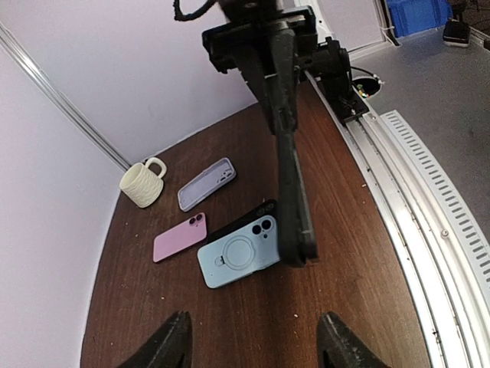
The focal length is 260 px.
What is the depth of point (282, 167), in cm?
16.2
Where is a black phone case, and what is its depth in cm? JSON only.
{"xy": [268, 207], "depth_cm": 44.7}
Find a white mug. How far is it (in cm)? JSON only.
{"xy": [140, 184], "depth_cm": 62.0}
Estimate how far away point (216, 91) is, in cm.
74.3
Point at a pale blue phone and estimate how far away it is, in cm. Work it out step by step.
Location: (247, 251)
Opposite edges: (231, 233), (251, 273)
Apparent span = sqrt((251 - 231)**2 + (273 - 233)**2) = 45 px
Physical span ~ 7.4 cm
Distance = focal length * physical span / apparent span = 260 * 7.4 / 45 = 42.8 cm
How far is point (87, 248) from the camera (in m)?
0.65
